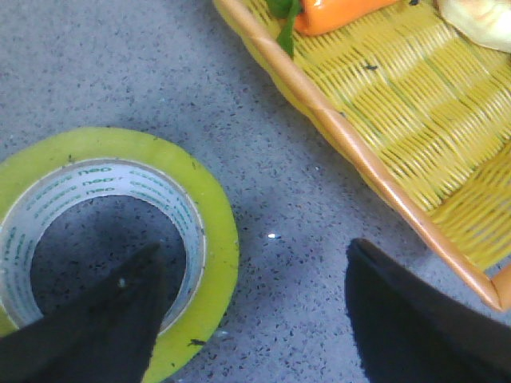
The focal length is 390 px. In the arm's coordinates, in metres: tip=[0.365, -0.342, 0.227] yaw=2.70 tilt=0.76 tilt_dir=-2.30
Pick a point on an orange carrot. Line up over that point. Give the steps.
Orange carrot: at (322, 16)
Going straight down, the gripper lands at: (214, 297)
Error right in the picture ~ 0.063 m
Error up in the picture ~ 0.180 m
Picture right, in the arm's axes = (cos(yaw), sin(yaw)) = (cos(2.70), sin(2.70)) = (-0.904, 0.427)
Picture up, in the arm's axes = (-sin(yaw), cos(yaw)) = (-0.427, -0.904)
Move = error right * picture right + error up * picture up = 0.063 * (-0.904, 0.427) + 0.180 * (-0.427, -0.904) = (-0.134, -0.136) m
Target = tip + move = (0.365, -0.342) + (-0.134, -0.136) = (0.231, -0.478) m
Distance to move = sqrt((-0.134)**2 + (-0.136)**2) = 0.191 m
Lined up to begin with (within 0.02 m)? 0.191 >= 0.02, so no
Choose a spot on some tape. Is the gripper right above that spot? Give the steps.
Tape: at (82, 163)
Going straight down, the gripper lands at: (214, 297)
Error right in the picture ~ -0.061 m
Error up in the picture ~ 0.053 m
Picture right, in the arm's axes = (cos(yaw), sin(yaw)) = (cos(2.70), sin(2.70)) = (-0.904, 0.427)
Picture up, in the arm's axes = (-sin(yaw), cos(yaw)) = (-0.427, -0.904)
Move = error right * picture right + error up * picture up = -0.061 * (-0.904, 0.427) + 0.053 * (-0.427, -0.904) = (0.033, -0.074) m
Target = tip + move = (0.365, -0.342) + (0.033, -0.074) = (0.398, -0.416) m
Distance to move = sqrt(0.033**2 + (-0.074)**2) = 0.081 m
Lined up (within 0.02 m)? 0.081 >= 0.02, so no
